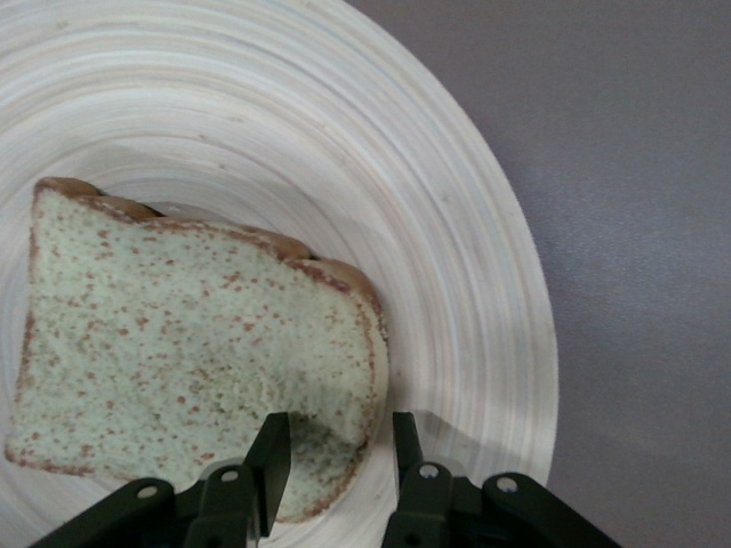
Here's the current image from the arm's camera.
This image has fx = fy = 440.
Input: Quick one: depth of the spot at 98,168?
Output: That's 173 millimetres.
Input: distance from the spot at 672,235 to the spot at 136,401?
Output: I'd say 215 millimetres.
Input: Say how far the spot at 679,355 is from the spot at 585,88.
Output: I get 112 millimetres.
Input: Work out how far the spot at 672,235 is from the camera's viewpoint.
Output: I'd say 171 millimetres.
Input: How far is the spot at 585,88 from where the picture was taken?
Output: 168 millimetres.
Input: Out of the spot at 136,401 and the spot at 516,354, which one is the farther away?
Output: The spot at 136,401, I'd say.
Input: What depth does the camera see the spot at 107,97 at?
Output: Depth: 162 millimetres.
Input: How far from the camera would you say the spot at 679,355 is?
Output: About 176 millimetres from the camera.
